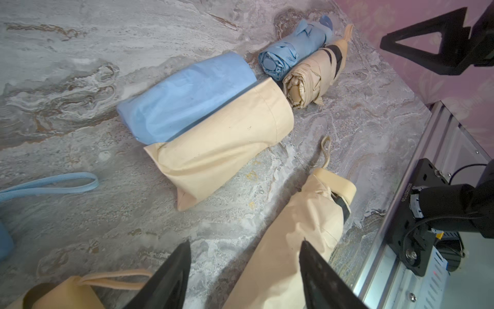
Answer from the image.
How far am I from the light blue sleeve @ [160, 114], measured at the fingertips?

roughly 13.8 centimetres

